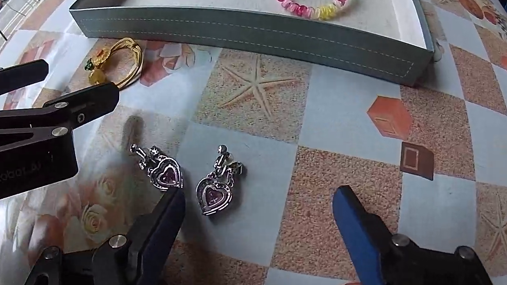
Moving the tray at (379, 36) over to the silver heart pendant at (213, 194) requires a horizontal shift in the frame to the left.
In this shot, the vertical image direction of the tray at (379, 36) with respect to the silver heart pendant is up.
